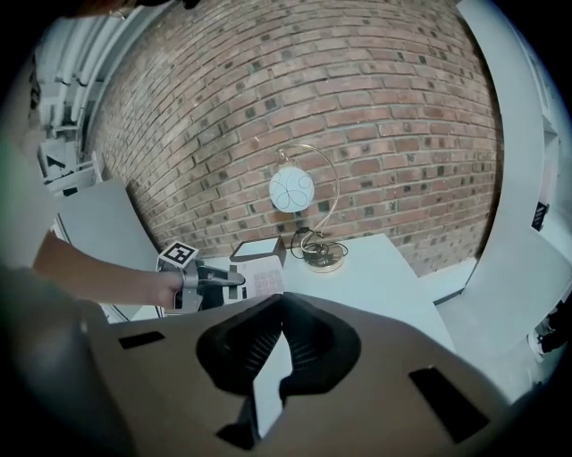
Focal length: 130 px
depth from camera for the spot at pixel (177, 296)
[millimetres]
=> 203 mm.
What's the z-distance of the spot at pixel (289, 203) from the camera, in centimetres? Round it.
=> 36 cm.
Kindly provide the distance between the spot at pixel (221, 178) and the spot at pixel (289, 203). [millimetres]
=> 361 mm.
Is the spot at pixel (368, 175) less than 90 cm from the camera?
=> Yes.
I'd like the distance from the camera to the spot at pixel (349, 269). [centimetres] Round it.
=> 42 cm.
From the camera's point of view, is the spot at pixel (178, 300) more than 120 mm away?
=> Yes.
